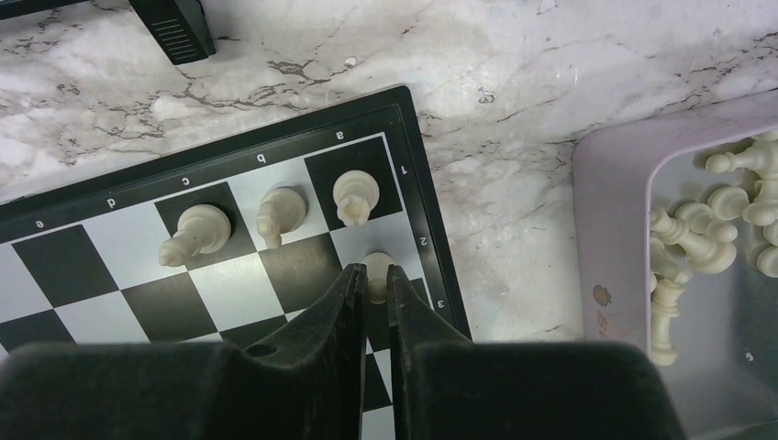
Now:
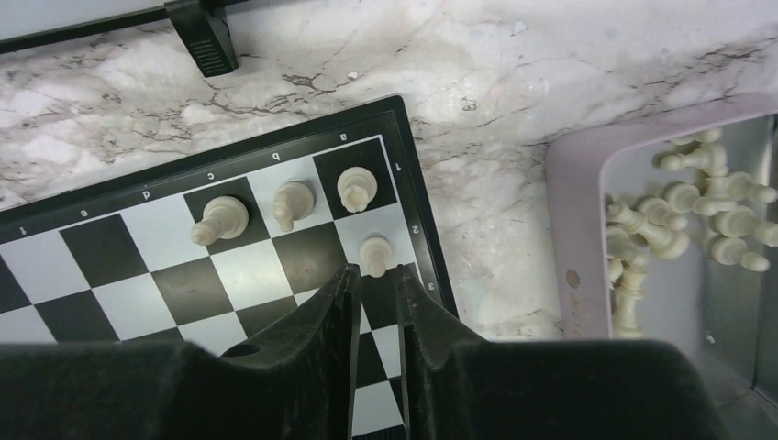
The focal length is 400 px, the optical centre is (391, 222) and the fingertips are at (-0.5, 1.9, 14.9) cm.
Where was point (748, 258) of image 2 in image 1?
out of view
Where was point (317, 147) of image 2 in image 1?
[310, 147]
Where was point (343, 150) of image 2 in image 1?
[339, 151]
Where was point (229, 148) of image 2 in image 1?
[207, 149]
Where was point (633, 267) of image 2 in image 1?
[670, 281]
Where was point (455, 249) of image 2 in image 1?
[468, 261]
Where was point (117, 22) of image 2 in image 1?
out of view
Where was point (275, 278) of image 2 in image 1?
[264, 295]
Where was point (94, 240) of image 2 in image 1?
[53, 255]
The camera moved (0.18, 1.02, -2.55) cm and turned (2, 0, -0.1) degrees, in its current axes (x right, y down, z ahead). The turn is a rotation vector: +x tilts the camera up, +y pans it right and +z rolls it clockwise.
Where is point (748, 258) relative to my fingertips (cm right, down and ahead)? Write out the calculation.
Same point in image 1: out of view, so can't triangulate
Depth ≈ 20.6 cm
Right of the camera ≈ 18.7 cm
Down from the camera ≈ 1.9 cm
From the fingertips = (right, down, depth) − fingertips = (18.7, 1.9, 20.6) − (-0.5, 1.9, 14.9) = (19.2, 0.0, 5.7) cm
Between the fingers? no
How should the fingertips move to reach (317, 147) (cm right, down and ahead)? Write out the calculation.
Same point in image 1: (310, 147)
Lens distortion: small
Without the rotation = (310, 147) rotated by (-2, 0, 0.1) degrees = (311, 161)
Disparity in y = 161 − 147 = 14 px
Pixels from centre = 161 − 222 = -61 px
Depth = (focal length × move down − pixels from centre × move ahead) / disparity = (400 × 1.02 − (-61) × (-2.55)) / 14 = (408 − 155.55) / 14 = 252.45 / 14 = 18.0 cm
Right of the camera = (x − centre x) × depth / focal length = (317 − 391) × 18.0 / 400 = -3.3 cm
Down from the camera = (y − centre y) × depth / focal length = (147 − 222) × 18.0 / 400 = -3.4 cm
From the fingertips = (right, down, depth) − fingertips = (-3.3, -3.4, 18.0) − (-0.5, 1.9, 14.9) = (-2.8, -5.3, 3.1) cm
Between the fingers? no
